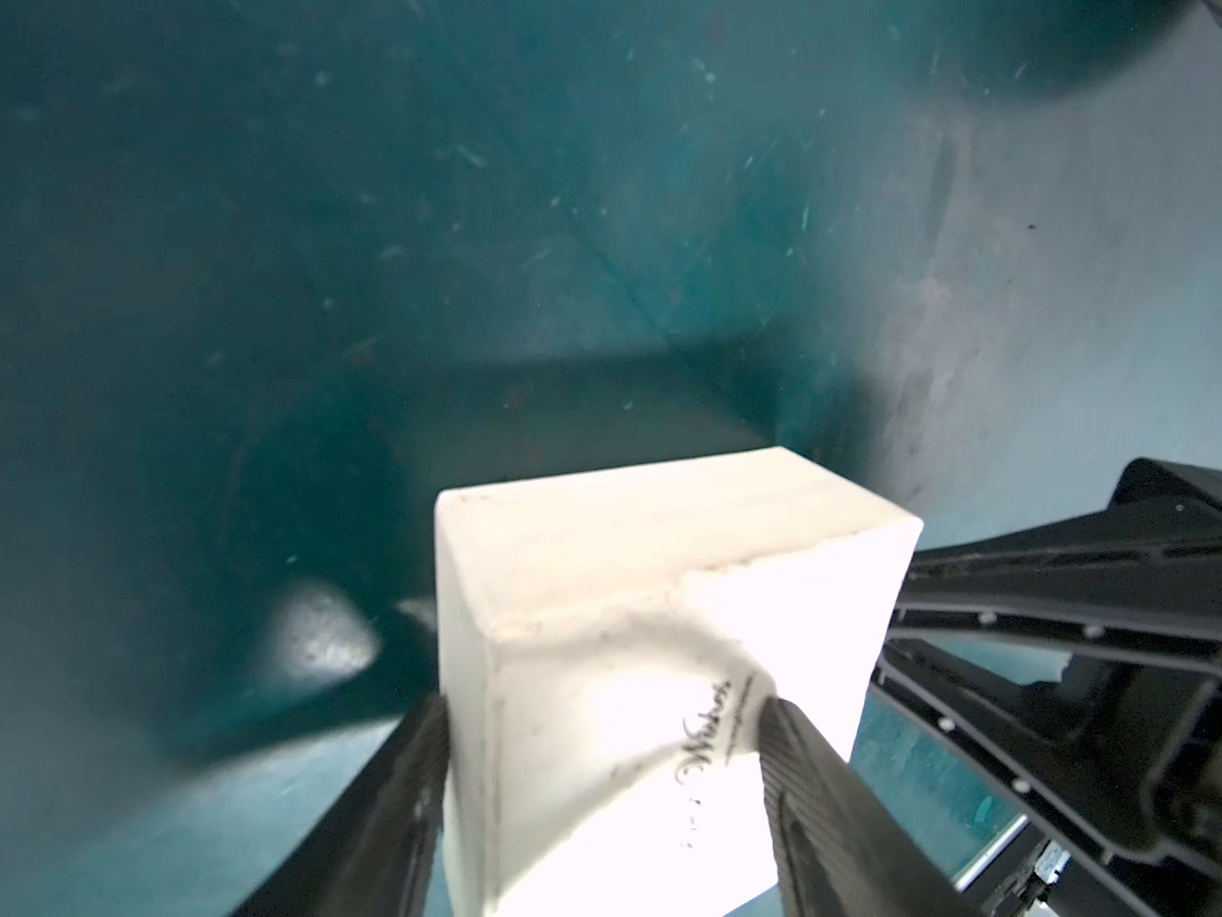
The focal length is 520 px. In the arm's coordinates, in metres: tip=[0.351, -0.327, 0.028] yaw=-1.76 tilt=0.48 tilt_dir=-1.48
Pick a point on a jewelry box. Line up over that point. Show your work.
Jewelry box: pixel (658, 551)
Going straight down, the gripper lands at: (609, 737)
Error right in the image ≈ 0.005 m
Error up in the image ≈ 0.037 m
Image right, in the arm's axes = (cos(yaw), sin(yaw)) = (cos(-1.76), sin(-1.76)) = (-0.188, -0.982)
Image up, in the arm's axes = (-sin(yaw), cos(yaw)) = (0.982, -0.188)
Move = error right × image right + error up × image up = 0.005 × (-0.188, -0.982) + 0.037 × (0.982, -0.188) = (0.035, -0.012) m
Goal = tip + move = (0.351, -0.327) + (0.035, -0.012) = (0.386, -0.339) m
Distance to move = √(0.035² + (-0.012)²) = 0.037 m
Lined up before moving (within 0.02 m)? 0.037 ≥ 0.02, so no
